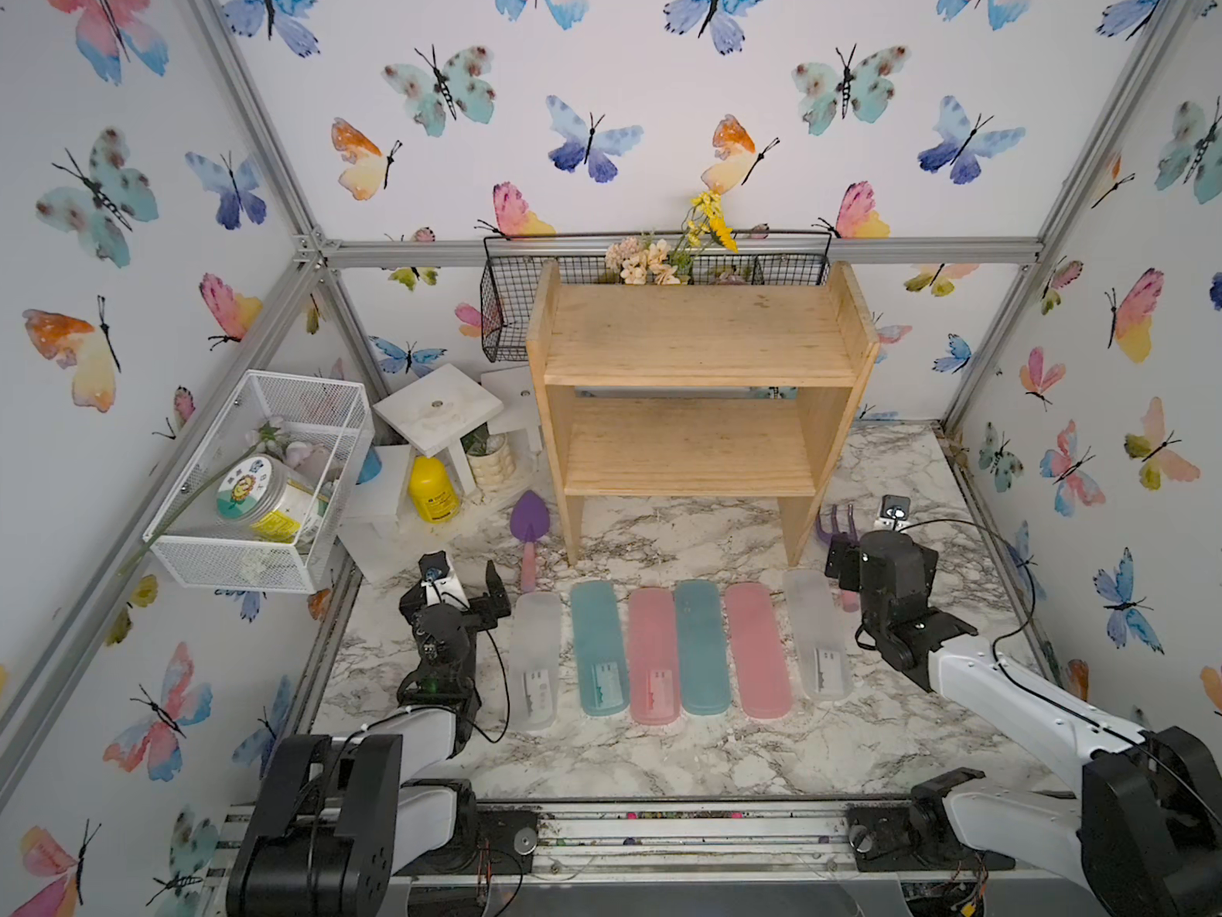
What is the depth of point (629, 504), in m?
1.107
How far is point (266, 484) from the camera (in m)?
0.639
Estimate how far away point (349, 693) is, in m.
0.881
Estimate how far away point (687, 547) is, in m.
1.051
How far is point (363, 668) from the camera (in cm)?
90.4
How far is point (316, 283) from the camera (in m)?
0.951
